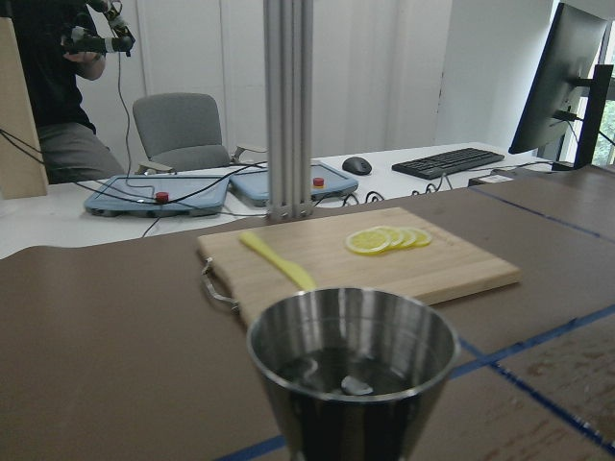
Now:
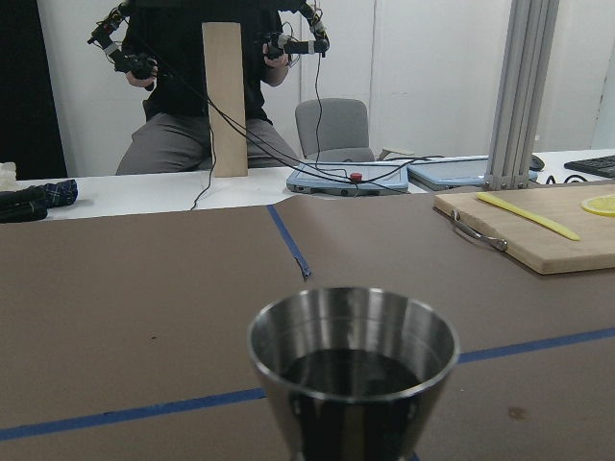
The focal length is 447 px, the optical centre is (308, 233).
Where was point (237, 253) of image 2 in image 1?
out of view
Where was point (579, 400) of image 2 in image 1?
out of view
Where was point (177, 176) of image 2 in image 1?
out of view
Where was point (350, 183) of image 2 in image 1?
[154, 204]
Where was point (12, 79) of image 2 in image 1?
out of view
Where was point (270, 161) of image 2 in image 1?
[85, 173]
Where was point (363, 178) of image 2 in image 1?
[171, 197]
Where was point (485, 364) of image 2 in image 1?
out of view
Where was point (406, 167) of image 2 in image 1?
[229, 179]
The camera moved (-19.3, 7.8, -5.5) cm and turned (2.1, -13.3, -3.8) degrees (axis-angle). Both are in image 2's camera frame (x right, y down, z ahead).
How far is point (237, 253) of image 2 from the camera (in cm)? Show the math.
In image 1: out of view, so can't triangulate
Depth by eye ≈ 50.7 cm
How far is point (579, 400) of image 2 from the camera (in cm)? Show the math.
In image 1: out of view, so can't triangulate
Depth by eye ≈ 28.8 cm
